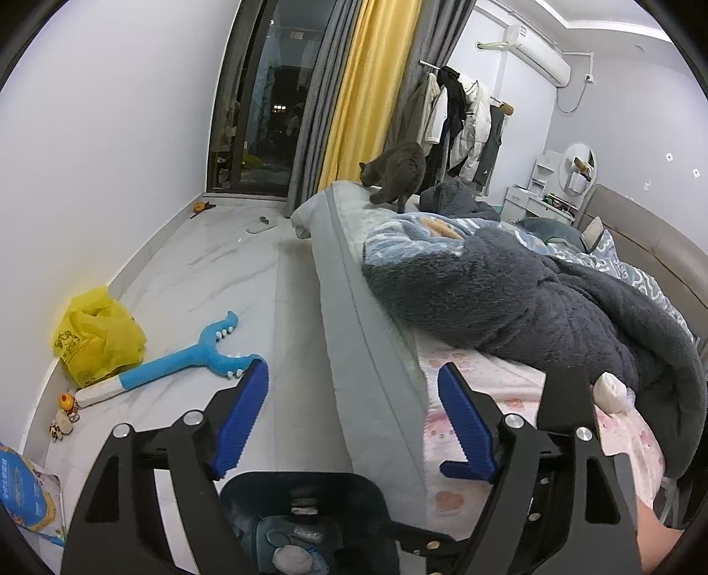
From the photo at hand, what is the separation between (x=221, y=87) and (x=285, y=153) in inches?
31.51

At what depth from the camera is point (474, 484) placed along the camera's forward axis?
0.607ft

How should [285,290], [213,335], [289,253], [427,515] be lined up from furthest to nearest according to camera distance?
[289,253] → [285,290] → [213,335] → [427,515]

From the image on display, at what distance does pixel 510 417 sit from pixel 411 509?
246 mm

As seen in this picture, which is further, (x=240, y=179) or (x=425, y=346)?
(x=240, y=179)

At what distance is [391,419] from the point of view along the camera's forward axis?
31.0cm

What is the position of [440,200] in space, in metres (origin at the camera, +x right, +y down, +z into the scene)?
(0.274, -0.293, 0.781)

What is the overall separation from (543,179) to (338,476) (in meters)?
2.766

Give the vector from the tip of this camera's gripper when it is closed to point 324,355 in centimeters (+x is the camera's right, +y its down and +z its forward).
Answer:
(-8.8, 16.0, 72.3)

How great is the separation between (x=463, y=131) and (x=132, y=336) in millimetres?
2199

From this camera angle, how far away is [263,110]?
1.703 meters

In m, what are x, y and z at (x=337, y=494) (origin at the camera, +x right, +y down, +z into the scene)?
(-0.023, 0.319, 0.348)

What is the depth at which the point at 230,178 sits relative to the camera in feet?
6.269

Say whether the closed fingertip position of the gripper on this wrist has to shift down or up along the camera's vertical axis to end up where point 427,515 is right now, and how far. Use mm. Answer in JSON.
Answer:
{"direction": "down", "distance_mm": 181}

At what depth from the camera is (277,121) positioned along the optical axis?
1.792 metres

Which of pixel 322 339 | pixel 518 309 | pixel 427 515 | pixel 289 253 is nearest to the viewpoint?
pixel 427 515

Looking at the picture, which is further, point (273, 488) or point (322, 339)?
point (322, 339)

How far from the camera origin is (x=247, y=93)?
5.030ft

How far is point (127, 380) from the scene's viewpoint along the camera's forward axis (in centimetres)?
53.2

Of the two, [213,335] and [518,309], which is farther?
[213,335]

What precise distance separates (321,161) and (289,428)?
1596mm

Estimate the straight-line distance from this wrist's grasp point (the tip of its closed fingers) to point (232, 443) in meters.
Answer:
0.072

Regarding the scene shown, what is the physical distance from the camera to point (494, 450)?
6.5 centimetres

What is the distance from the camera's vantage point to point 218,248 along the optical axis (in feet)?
4.256

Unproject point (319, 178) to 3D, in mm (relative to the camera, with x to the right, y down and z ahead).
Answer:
(-217, -778, 1699)

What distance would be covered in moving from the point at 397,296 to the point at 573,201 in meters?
2.403

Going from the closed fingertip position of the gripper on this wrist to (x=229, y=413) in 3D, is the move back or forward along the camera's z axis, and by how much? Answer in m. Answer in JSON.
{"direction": "back", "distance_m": 0.055}
